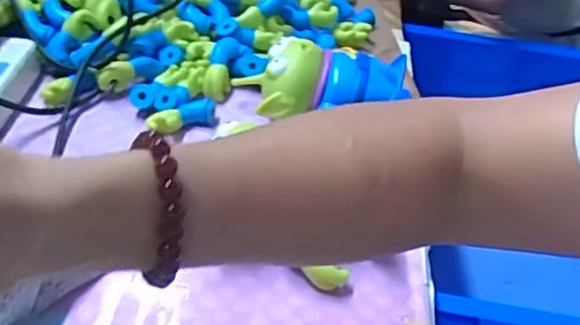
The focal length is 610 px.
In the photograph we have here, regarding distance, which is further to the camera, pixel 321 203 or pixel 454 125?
pixel 454 125

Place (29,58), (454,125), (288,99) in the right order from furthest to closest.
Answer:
(29,58) → (288,99) → (454,125)

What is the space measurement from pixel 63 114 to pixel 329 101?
0.248 meters

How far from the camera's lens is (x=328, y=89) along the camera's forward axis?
556mm

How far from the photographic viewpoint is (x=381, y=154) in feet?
0.853

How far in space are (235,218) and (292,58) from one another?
33.5 cm

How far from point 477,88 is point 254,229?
73.8 centimetres

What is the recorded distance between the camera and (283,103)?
53.6 centimetres

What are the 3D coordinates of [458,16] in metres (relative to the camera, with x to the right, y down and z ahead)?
(0.306, -0.264, 1.113)

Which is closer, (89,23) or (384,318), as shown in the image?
(384,318)

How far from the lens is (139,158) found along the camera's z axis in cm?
21.1

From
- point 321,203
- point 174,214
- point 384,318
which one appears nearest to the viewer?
point 174,214

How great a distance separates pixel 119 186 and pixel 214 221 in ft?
0.120

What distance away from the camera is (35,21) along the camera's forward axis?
64.9cm

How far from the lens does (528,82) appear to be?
88.5cm

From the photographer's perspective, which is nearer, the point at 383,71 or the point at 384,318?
the point at 384,318

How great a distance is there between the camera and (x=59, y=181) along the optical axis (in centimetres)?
18.9

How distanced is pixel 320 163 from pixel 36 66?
0.465 m

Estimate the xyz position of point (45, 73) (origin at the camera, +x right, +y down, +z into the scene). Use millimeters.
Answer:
(-249, -91, 626)

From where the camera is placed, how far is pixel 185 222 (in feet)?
0.696

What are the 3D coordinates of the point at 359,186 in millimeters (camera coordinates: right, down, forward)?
(29, 10, 255)

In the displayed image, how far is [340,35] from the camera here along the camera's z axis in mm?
715

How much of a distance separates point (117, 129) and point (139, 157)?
14.89 inches
